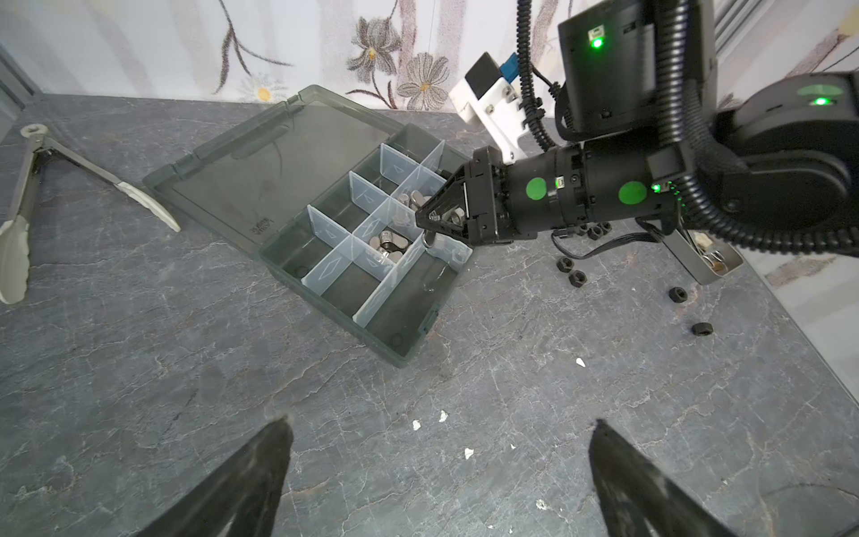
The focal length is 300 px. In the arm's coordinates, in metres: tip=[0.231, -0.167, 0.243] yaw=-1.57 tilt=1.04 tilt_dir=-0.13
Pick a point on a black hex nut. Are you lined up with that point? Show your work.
Black hex nut: at (577, 278)
Spot straight below the gripper: (383, 457)
Error right in the picture ≈ 0.260 m
Error up in the picture ≈ 0.207 m
Picture right, in the arm's axes = (cos(yaw), sin(yaw)) = (cos(-1.57), sin(-1.57)) = (0.001, -1.000)
Picture up, in the arm's axes = (-sin(yaw), cos(yaw)) = (1.000, 0.001)
Move = error right * picture right + error up * picture up = 0.260 * (0.001, -1.000) + 0.207 * (1.000, 0.001) = (0.207, -0.260) m
New position = tip + move = (0.231, -0.167) + (0.207, -0.260) = (0.438, -0.427) m
Length of the move = sqrt(0.207^2 + (-0.260)^2) = 0.332 m
Lined up (within 0.02 m)? 0.332 >= 0.02, so no
